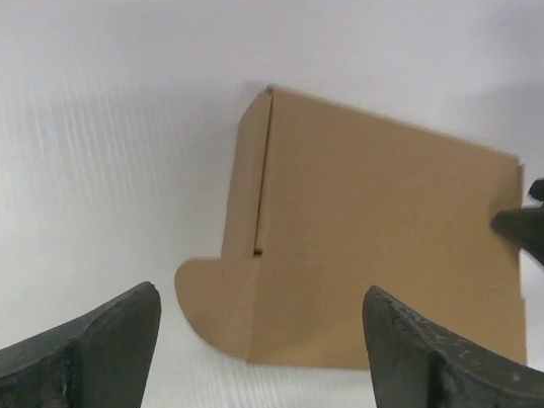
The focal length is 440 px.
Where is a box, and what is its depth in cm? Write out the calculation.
Pixel: (366, 196)
Endpoints: (336, 366), (407, 124)
Size in the image = √((407 − 336)² + (366 − 124)²) = 252 px
True size ≈ 13.9 cm
Distance from the camera = focal length × true size ÷ size in the image = 440 × 13.9 ÷ 252 = 24.3 cm
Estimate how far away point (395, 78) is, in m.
0.312
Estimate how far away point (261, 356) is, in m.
0.199
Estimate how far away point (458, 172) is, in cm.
25.8
